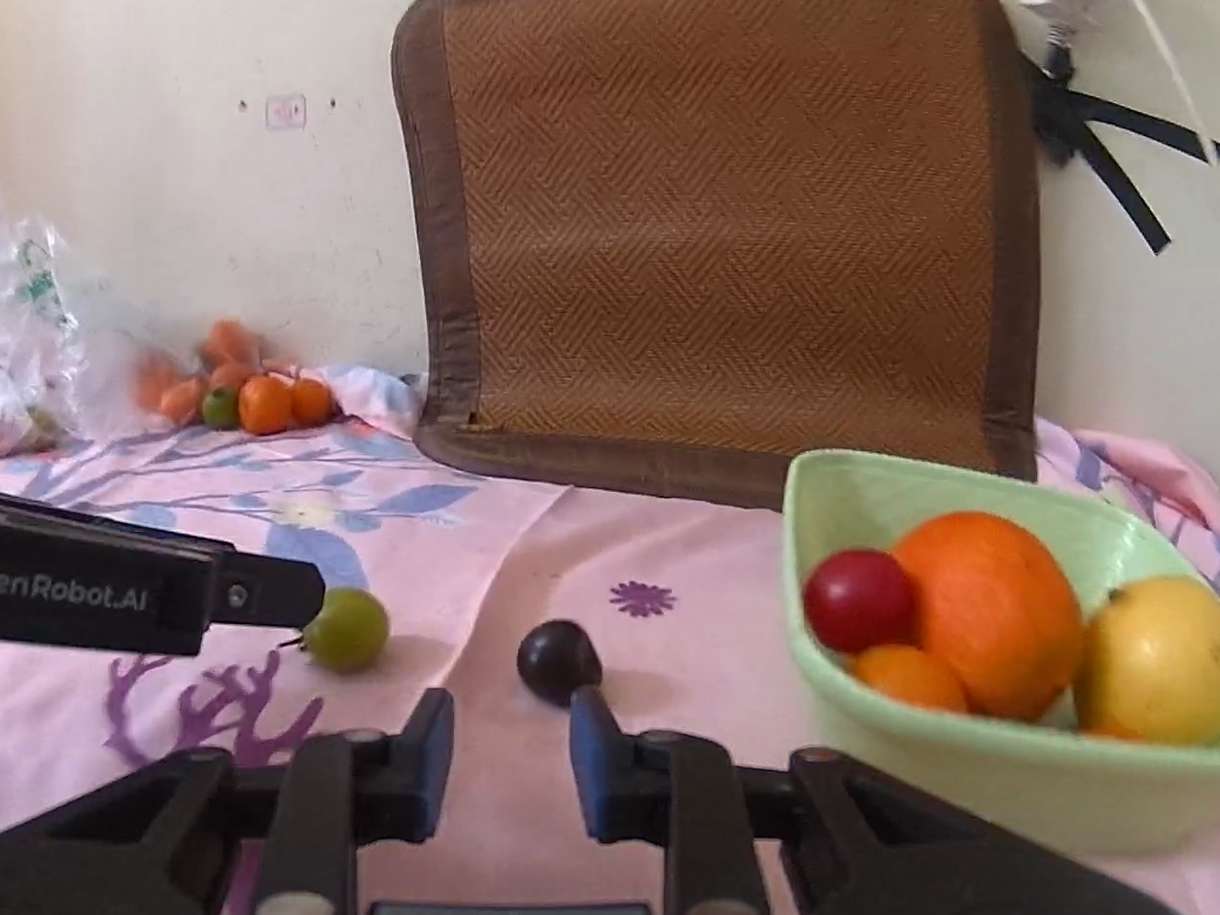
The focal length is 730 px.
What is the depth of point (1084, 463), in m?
0.34
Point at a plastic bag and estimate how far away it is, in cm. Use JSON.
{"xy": [14, 350], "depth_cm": 43.2}
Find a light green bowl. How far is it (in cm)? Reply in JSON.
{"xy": [1077, 793], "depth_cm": 12.5}
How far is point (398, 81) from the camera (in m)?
0.40
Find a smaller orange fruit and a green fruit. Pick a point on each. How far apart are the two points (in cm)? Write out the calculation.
Smaller orange fruit: at (910, 675), depth ≈ 15.5 cm
Green fruit: at (348, 636), depth ≈ 22.1 cm
Difference across the image ≈ 14.7 cm
Depth difference = 22.1 - 15.5 = 6.6 cm
Total distance = √(difference across the image² + depth difference²) = √(14.7² + 6.6²) = 16.1 cm
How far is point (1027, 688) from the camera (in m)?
0.15
